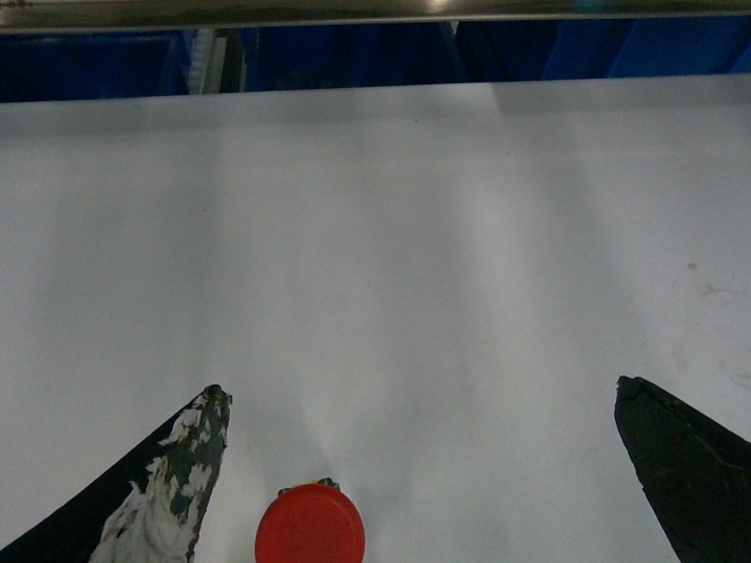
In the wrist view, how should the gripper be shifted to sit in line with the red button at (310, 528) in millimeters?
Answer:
left by 33, down by 76
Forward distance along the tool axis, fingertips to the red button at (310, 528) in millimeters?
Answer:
21
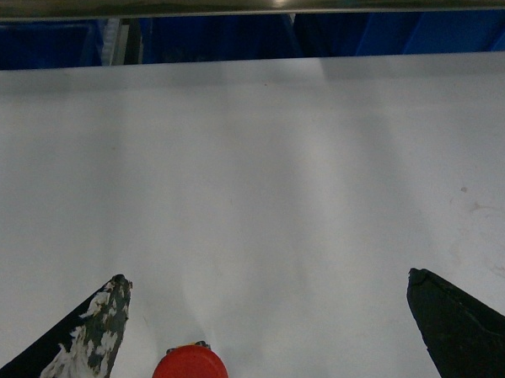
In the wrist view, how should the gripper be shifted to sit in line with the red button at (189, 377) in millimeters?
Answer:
left by 33, down by 74
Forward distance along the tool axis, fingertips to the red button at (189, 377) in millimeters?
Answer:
20
